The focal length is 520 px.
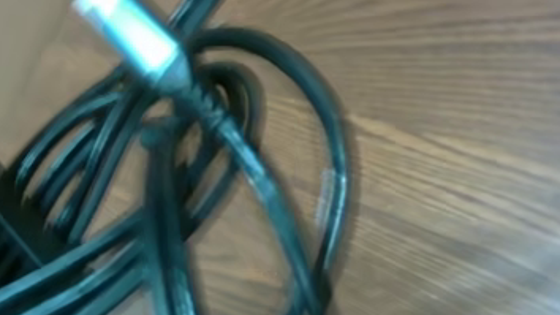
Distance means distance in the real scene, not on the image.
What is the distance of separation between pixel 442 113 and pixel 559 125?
8.5cm

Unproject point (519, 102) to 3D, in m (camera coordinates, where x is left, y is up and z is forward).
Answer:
(-0.177, 0.040, 0.399)

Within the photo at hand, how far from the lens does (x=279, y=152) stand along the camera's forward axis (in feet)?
1.668

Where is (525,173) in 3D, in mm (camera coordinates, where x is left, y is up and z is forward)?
(-172, -12, 374)

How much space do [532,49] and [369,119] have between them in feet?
0.441

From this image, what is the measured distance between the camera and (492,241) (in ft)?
1.205

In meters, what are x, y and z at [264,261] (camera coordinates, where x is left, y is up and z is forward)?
(0.014, -0.096, 0.464)

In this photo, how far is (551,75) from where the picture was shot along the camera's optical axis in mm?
395

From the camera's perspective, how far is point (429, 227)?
39.6 cm

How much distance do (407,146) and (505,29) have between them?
11.9 cm

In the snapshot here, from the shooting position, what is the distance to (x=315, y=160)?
481mm

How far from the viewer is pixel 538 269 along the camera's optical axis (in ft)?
1.128

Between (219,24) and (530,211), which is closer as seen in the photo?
(530,211)

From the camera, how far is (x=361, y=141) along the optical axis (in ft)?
1.516

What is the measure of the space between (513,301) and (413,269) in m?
0.071

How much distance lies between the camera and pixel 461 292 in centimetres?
36.3

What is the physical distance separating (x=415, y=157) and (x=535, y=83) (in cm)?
10.0

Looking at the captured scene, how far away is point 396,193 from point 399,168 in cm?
2.2

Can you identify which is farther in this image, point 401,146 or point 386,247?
point 401,146

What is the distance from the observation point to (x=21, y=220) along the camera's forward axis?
13.6 cm

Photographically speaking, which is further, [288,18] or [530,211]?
[288,18]

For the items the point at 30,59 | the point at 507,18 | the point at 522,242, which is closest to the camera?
the point at 522,242

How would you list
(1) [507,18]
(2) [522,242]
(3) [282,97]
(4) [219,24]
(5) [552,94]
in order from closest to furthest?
(2) [522,242] < (5) [552,94] < (1) [507,18] < (3) [282,97] < (4) [219,24]
